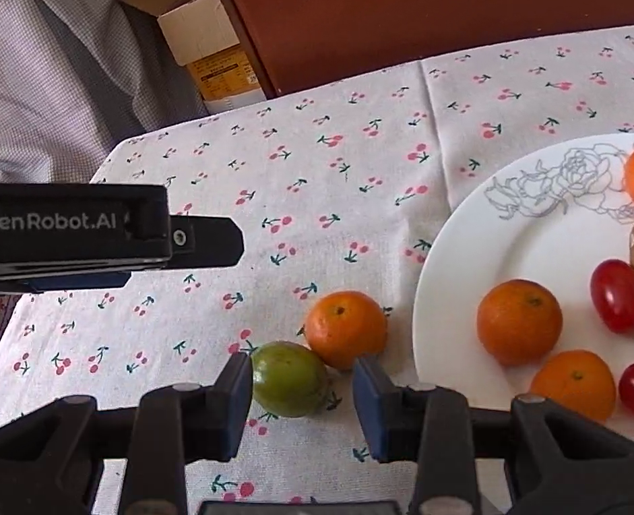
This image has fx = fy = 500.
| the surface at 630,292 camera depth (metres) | 0.157 |
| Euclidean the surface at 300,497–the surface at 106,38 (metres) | 0.532 |
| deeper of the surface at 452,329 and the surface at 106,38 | surface at 106,38 |
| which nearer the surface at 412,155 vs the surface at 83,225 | surface at 83,225 |
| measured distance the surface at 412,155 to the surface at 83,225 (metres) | 0.212 |
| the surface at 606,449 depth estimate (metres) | 0.068 |
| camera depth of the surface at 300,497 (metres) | 0.171 |
